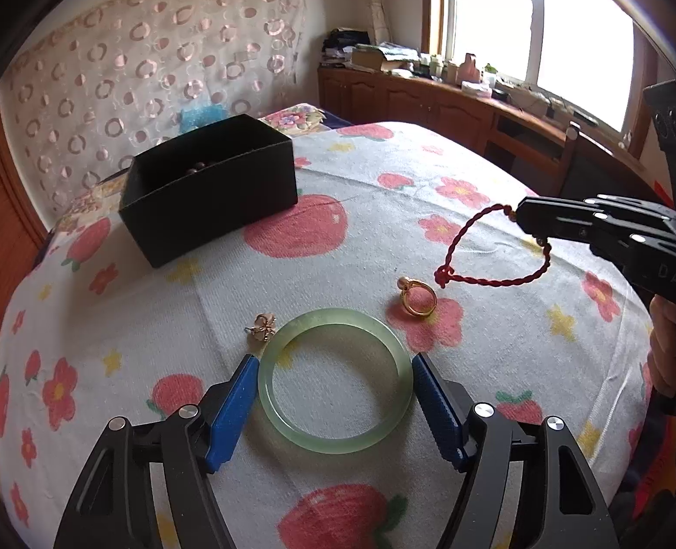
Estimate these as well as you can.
How far away from the viewer does the spot at pixel (549, 227) sit?
104 mm
How far away from the viewer does the spot at pixel (533, 245) sit?
185 mm
How far away from the viewer does the spot at pixel (295, 432) sit?
99 mm
How far away from the viewer does the spot at pixel (163, 211) sit?
144 mm
How far away from the viewer does the spot at pixel (543, 234) sit?
109 mm
